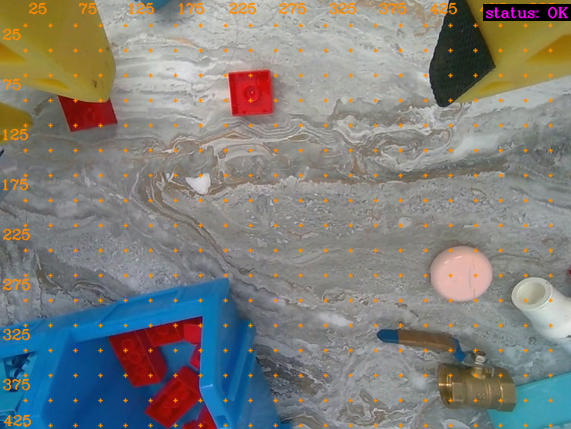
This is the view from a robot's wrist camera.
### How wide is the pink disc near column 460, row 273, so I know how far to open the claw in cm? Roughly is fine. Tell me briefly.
5 cm wide.

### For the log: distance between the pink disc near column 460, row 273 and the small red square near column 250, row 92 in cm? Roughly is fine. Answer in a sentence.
It's about 23 cm.

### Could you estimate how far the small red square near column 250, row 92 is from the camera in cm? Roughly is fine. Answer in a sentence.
It's about 27 cm away.

